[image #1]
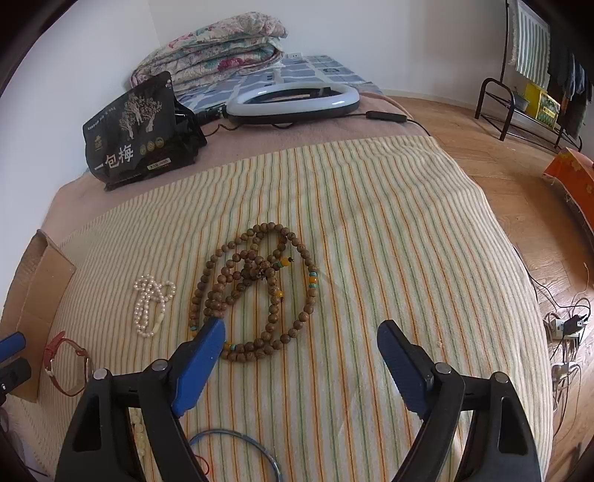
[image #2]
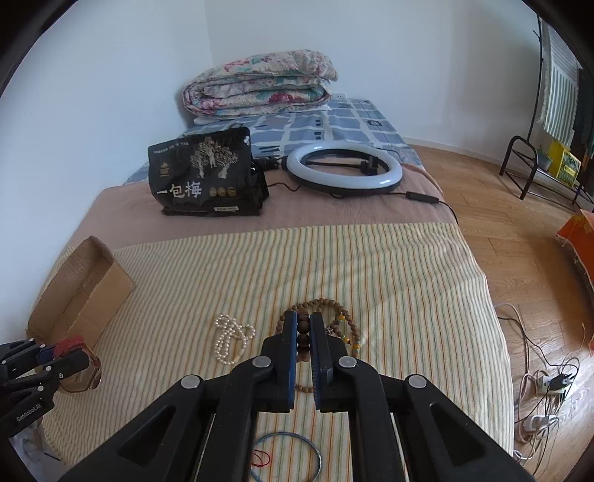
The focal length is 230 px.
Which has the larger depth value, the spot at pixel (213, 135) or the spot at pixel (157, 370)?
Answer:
spot at pixel (213, 135)
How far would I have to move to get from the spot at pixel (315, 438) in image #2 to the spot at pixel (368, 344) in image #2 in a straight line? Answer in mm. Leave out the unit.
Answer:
115
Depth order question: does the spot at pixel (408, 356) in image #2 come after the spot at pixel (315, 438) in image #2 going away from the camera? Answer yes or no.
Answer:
Yes.
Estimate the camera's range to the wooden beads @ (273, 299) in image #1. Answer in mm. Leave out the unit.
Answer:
152
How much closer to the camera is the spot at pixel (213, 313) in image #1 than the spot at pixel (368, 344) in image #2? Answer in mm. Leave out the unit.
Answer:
73
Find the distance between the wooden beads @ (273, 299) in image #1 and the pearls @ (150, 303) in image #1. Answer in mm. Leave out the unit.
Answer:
116
